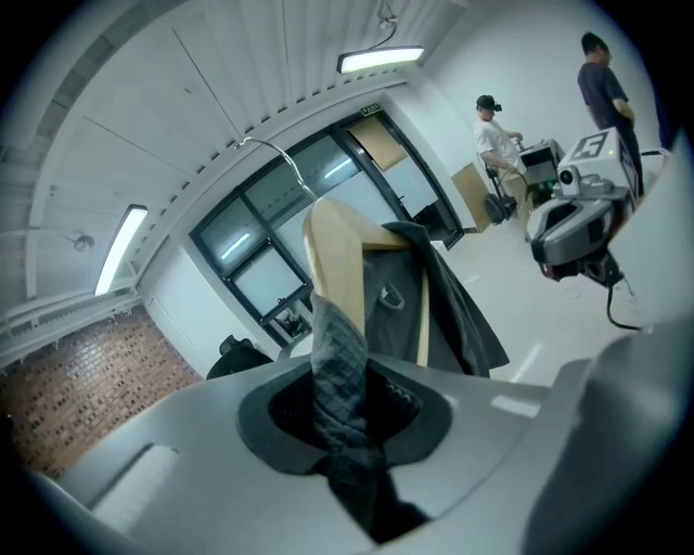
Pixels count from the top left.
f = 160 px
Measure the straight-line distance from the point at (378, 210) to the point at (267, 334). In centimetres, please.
240.5 cm
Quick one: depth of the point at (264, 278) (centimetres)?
213.2 cm
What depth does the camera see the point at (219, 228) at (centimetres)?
197.9 cm
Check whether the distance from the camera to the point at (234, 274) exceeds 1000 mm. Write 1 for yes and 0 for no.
1
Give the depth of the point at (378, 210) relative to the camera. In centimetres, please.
225.9 cm
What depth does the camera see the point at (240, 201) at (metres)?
1.964 m
